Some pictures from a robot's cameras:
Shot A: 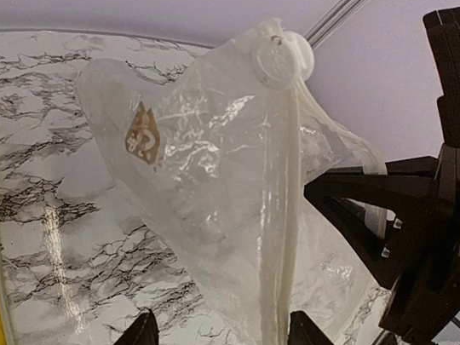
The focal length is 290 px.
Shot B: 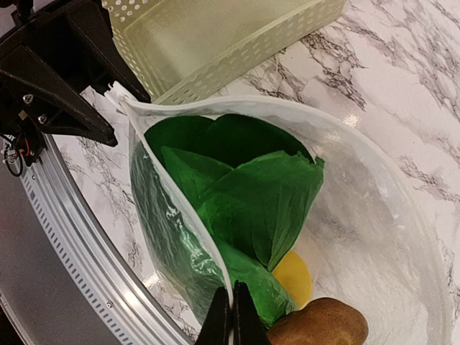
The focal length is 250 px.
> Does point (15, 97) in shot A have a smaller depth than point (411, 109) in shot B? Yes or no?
no
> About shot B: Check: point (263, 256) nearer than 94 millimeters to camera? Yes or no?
no
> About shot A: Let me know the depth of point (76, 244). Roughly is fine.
276 millimeters
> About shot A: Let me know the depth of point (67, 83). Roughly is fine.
357 millimeters
